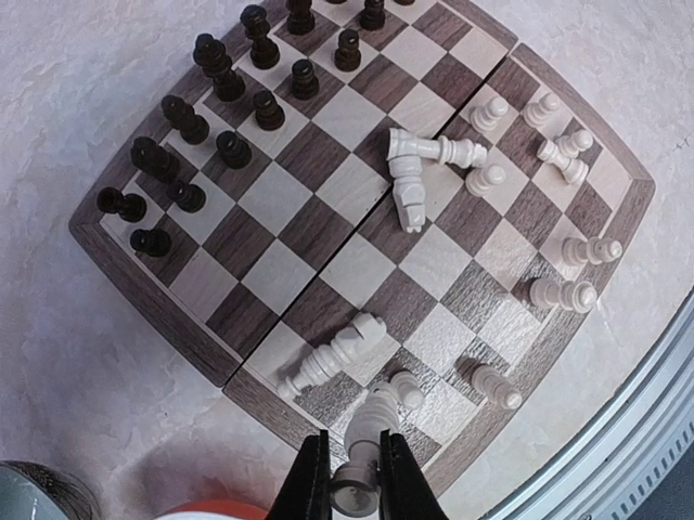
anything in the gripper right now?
Yes, it looks like a white chess piece is between the black jaws.
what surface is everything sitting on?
A checkered chessboard lying on a pale, mottled surface.
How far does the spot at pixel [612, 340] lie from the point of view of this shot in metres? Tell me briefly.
About 0.231 meters.
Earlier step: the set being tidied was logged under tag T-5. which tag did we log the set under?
T-5
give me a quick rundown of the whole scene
A wooden chessboard is set out at an angle, with dark pieces lined up on the upper-left side and white pieces scattered on the other half. Some white pieces are lying on their sides. Black gripper jaws come in from the bottom edge, near a red-rimmed object and part of a dark rounded one.
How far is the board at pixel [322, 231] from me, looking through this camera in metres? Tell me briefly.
Maybe 0.201 meters.
